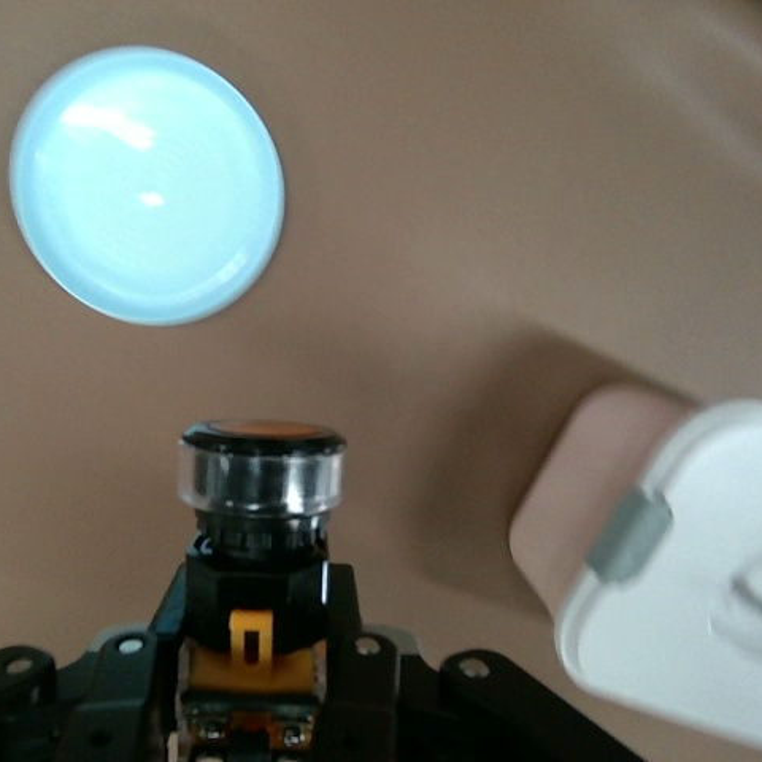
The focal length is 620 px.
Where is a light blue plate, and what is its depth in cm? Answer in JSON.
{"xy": [146, 173], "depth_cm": 44.2}
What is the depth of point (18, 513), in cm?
50.4
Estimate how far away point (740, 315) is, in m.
0.55
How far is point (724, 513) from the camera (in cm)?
41.8
